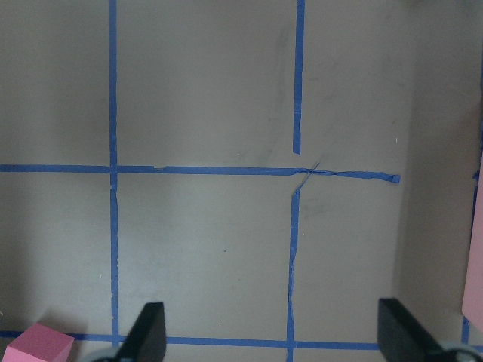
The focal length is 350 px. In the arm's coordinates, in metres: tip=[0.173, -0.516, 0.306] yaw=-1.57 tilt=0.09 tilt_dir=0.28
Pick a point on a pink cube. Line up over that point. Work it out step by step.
Pink cube: at (41, 343)
Going straight down, the gripper lands at: (260, 220)
Gap right in the picture ≈ -0.288 m
Gap up in the picture ≈ -0.153 m
Picture right, in the arm's axes = (cos(yaw), sin(yaw)) = (cos(-1.57), sin(-1.57)) = (0.001, -1.000)
Picture up, in the arm's axes = (-sin(yaw), cos(yaw)) = (1.000, 0.001)
Move = gap right × picture right + gap up × picture up = -0.288 × (0.001, -1.000) + (-0.153) × (1.000, 0.001) = (-0.153, 0.288) m
New position = tip + move = (0.173, -0.516) + (-0.153, 0.288) = (0.020, -0.228) m
Distance to move = √((-0.153)² + 0.288²) = 0.326 m
Lined up before moving (within 0.02 m)? 0.326 ≥ 0.02, so no
